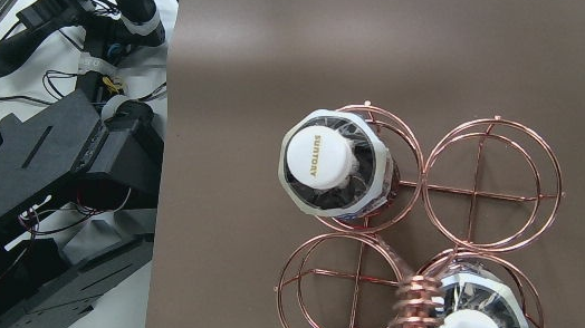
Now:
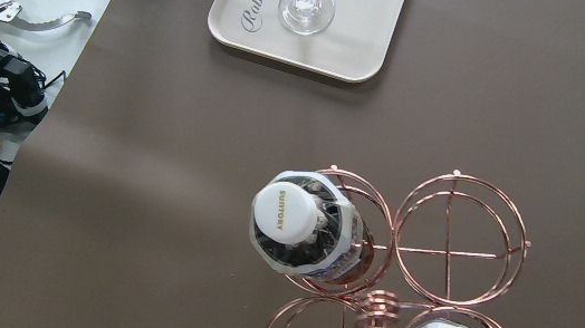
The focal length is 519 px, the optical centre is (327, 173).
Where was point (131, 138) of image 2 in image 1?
[288, 3]
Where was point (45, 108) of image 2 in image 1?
[159, 23]
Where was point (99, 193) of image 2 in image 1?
[278, 77]
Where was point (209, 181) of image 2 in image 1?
[402, 17]
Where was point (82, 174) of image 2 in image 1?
[248, 63]
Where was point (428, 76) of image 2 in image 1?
out of view
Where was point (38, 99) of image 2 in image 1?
[152, 9]
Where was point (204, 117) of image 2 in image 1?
out of view
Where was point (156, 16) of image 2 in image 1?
out of view
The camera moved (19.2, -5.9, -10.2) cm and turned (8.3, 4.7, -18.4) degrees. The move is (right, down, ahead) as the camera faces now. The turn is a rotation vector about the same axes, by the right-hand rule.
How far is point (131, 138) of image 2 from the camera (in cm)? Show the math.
In image 1: (288, 3)
Lens distortion: small
Corrected for the turn = (288, 3) rotated by (-8.3, -4.7, 18.4) degrees = (290, 71)
Disparity in x = 290 - 131 = 159 px
Pixels from centre = 290 - 327 = -37 px
Depth = (focal length × move right - pixels from centre × move ahead) / disparity = (519 × 19.2 - (-37) × (-10.2)) / 159 = (9964.8 - 377.4) / 159 = 9587.4 / 159 = 60.3 cm
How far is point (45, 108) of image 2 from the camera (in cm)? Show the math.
In image 1: (159, 23)
Lens distortion: small
Corrected for the turn = (159, 23) rotated by (-8.3, -4.7, 18.4) degrees = (163, 47)
Disparity in x = 163 - 45 = 118 px
Pixels from centre = 163 - 327 = -164 px
Depth = (focal length × move right - pixels from centre × move ahead) / disparity = (519 × 19.2 - (-164) × (-10.2)) / 118 = (9964.8 - 1672.8) / 118 = 8292 / 118 = 70.3 cm
